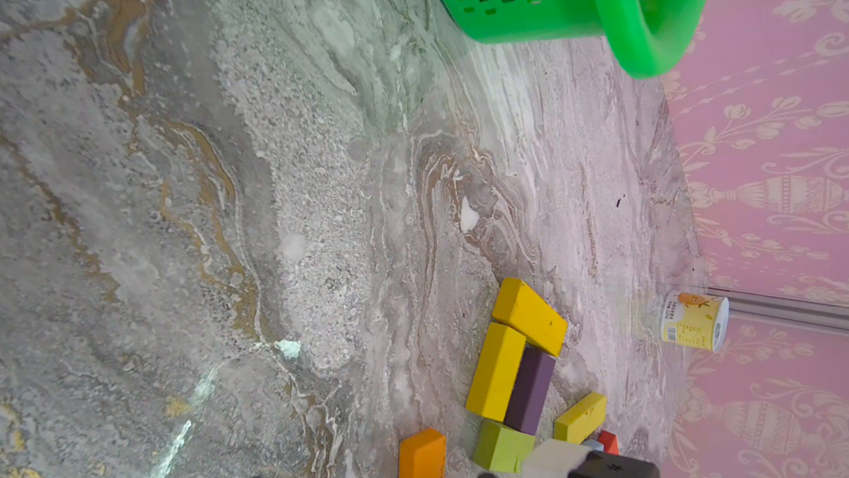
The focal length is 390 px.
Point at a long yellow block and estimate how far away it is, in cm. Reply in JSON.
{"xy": [497, 370], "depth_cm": 26.6}
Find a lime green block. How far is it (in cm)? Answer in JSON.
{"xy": [502, 446], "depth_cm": 28.3}
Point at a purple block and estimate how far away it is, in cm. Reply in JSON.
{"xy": [529, 391], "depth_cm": 30.4}
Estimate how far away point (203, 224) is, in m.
0.146
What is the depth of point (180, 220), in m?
0.141
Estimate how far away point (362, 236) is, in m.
0.195
